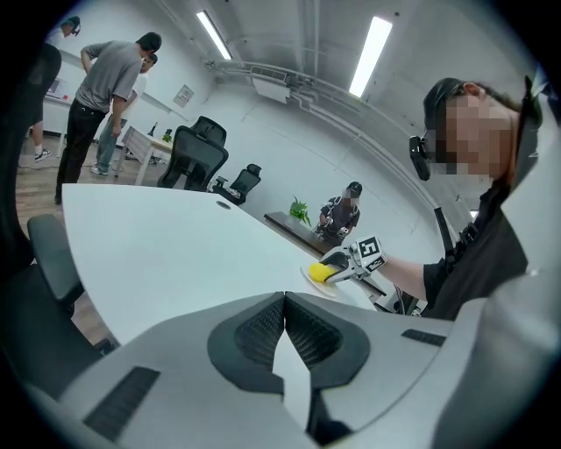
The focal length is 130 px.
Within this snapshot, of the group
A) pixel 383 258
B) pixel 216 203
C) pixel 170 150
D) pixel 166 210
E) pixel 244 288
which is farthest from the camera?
pixel 170 150

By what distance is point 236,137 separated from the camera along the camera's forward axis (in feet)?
9.276

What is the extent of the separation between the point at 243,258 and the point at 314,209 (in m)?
2.601

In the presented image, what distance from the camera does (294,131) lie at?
2663 millimetres

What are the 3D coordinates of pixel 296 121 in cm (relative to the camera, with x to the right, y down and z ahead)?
(32.6, -244.3, 262.8)

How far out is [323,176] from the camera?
2662mm

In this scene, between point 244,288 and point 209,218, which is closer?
point 244,288

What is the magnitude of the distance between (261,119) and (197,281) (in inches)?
146.93

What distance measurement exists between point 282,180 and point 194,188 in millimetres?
2001

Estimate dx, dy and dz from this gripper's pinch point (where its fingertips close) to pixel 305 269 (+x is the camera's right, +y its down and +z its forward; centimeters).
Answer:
(6.5, 8.9, 30.2)

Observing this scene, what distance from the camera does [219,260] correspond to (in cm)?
23.7

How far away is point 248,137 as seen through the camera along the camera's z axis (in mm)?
2798

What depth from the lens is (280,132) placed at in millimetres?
2702

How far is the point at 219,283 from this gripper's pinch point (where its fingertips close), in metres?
0.138

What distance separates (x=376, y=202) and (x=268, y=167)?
251.4 centimetres

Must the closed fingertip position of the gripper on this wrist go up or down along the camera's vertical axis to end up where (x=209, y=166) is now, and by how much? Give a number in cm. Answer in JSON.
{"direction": "up", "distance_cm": 57.5}

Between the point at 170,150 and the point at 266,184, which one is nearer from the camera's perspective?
the point at 170,150

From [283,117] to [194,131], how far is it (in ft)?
8.885

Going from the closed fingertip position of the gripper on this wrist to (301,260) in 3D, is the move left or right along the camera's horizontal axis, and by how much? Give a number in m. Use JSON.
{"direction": "right", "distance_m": 0.066}

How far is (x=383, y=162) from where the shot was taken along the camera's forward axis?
2.144 meters

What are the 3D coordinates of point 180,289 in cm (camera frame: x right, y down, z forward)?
(-13.0, 8.2, 13.3)

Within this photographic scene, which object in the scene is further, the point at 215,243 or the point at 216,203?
the point at 216,203

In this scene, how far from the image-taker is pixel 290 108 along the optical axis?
2.609 metres

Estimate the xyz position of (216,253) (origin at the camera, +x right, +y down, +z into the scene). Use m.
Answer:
(-0.132, 0.057, 0.247)

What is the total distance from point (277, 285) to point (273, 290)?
0.086 ft

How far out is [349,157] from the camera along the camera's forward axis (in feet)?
8.344

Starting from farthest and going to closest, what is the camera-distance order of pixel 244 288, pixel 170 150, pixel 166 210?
pixel 170 150
pixel 166 210
pixel 244 288
